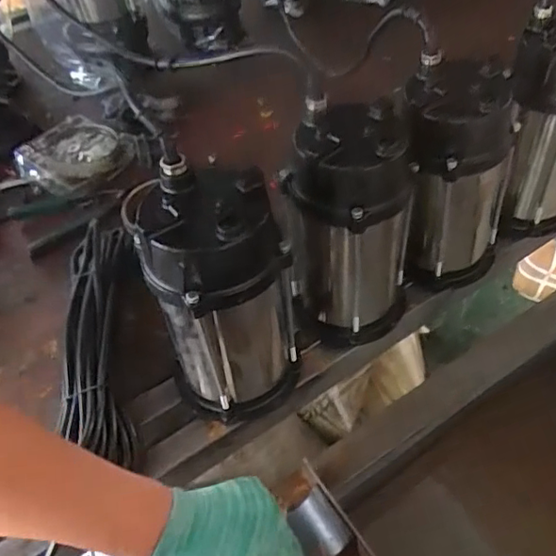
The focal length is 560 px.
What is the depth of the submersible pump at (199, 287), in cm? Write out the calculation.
Edges: (166, 155), (259, 413)
True span ~ 28.1 cm
Span in pixels = sqrt((259 - 166)**2 + (413 - 155)**2) = 274 px
Distance from the camera = focal length * true span / span in pixels = 560 * 28.1 / 274 = 57.4 cm
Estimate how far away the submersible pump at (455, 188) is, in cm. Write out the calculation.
Edges: (462, 60), (462, 284)
True span ~ 26.2 cm
Span in pixels = 284 - 60 = 224 px
Distance from the camera = focal length * true span / span in pixels = 560 * 26.2 / 224 = 65.5 cm
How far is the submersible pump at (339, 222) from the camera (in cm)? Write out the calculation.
Edges: (337, 103), (374, 340)
True span ~ 26.4 cm
Span in pixels = sqrt((374 - 337)**2 + (340 - 103)**2) = 240 px
Distance from the camera = focal length * true span / span in pixels = 560 * 26.4 / 240 = 61.6 cm
